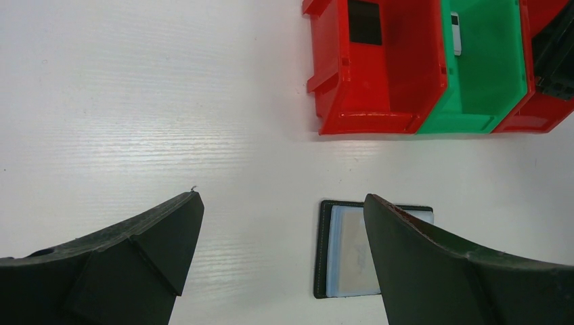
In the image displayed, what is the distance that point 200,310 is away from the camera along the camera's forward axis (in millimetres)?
271

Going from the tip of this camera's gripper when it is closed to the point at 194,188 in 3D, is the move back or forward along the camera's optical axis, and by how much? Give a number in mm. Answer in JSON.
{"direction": "forward", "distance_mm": 125}

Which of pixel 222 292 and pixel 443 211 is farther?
pixel 443 211

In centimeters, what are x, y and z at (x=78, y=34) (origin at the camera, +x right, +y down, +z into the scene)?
(-18.3, -11.3, 25.0)

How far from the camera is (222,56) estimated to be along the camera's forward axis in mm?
292

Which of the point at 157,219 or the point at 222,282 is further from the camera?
the point at 222,282

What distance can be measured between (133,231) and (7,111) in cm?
23.3

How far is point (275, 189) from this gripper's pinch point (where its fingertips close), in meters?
0.153

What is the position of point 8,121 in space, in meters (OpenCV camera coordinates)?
(-0.223, -0.035, 0.230)

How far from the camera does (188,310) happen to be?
0.876 ft

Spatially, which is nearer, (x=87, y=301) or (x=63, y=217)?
(x=87, y=301)

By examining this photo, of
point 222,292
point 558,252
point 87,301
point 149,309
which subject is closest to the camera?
point 87,301

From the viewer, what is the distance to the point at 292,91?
315mm

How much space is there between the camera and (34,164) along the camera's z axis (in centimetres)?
23.4

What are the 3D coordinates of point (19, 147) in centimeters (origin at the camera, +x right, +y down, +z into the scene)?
(-21.6, -1.4, 23.1)

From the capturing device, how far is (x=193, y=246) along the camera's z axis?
13.8 centimetres

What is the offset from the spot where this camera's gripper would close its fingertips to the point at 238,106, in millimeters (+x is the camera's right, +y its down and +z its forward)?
(-48, -76, 144)

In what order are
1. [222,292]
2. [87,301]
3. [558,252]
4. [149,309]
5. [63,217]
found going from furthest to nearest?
[558,252]
[222,292]
[63,217]
[149,309]
[87,301]

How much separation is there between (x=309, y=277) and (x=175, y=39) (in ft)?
0.895

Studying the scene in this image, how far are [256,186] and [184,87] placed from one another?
11.7 cm

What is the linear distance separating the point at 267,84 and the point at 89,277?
0.862 feet

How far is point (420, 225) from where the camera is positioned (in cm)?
9.8

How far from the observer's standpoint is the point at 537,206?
0.440 m

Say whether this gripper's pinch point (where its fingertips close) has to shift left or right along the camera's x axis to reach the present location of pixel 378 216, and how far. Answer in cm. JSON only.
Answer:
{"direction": "right", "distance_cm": 4.2}

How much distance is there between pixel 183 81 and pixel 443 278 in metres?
0.272

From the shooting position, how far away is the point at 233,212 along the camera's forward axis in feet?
0.937

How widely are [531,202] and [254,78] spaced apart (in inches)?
17.58
